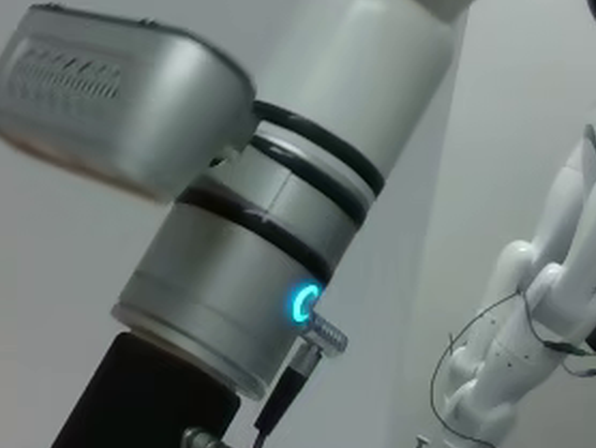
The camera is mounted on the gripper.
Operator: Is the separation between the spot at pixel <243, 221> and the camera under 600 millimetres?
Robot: Yes
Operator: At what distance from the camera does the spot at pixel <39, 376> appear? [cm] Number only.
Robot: 80.5
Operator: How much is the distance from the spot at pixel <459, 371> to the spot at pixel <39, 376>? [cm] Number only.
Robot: 134.6
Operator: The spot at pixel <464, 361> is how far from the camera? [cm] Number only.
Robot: 207.7
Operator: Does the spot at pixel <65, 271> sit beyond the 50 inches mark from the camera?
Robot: No
